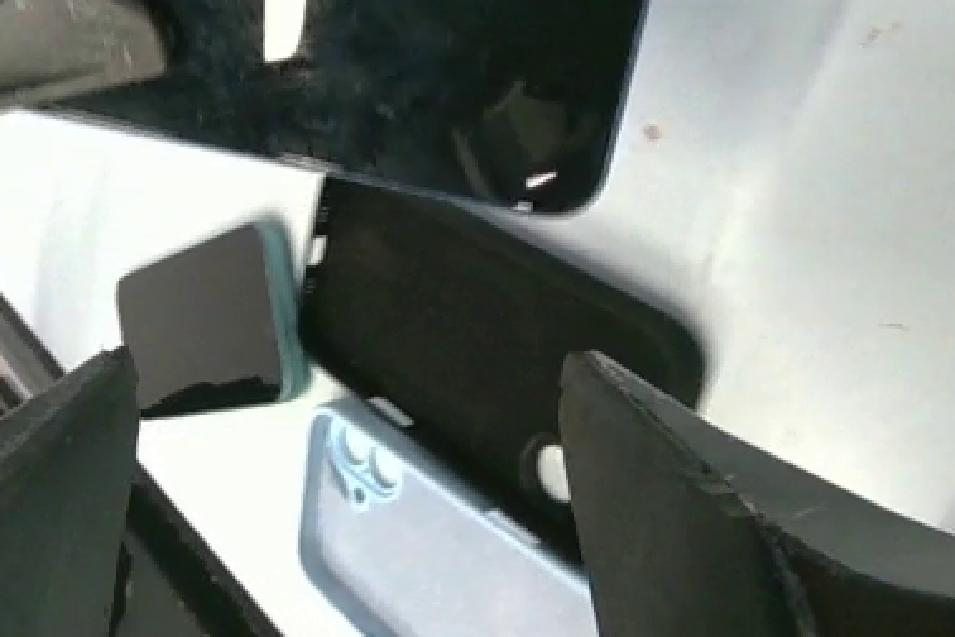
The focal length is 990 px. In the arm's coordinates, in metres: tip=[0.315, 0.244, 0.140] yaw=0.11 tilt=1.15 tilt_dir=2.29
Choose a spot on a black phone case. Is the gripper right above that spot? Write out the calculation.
Black phone case: at (443, 317)
Spot straight below the gripper: (784, 309)
Error right in the image ≈ -0.111 m
Error up in the image ≈ -0.011 m
Image right, in the arm's axes = (cos(yaw), sin(yaw)) = (cos(0.11), sin(0.11)) = (0.994, 0.110)
Image up, in the arm's axes = (-sin(yaw), cos(yaw)) = (-0.110, 0.994)
Move = error right × image right + error up × image up = -0.111 × (0.994, 0.110) + (-0.011) × (-0.110, 0.994) = (-0.109, -0.023) m
Goal = tip + move = (0.315, 0.244) + (-0.109, -0.023) = (0.206, 0.221) m
Distance to move = √((-0.109)² + (-0.023)²) = 0.111 m
Lined up (within 0.02 m)? 0.111 ≥ 0.02, so no
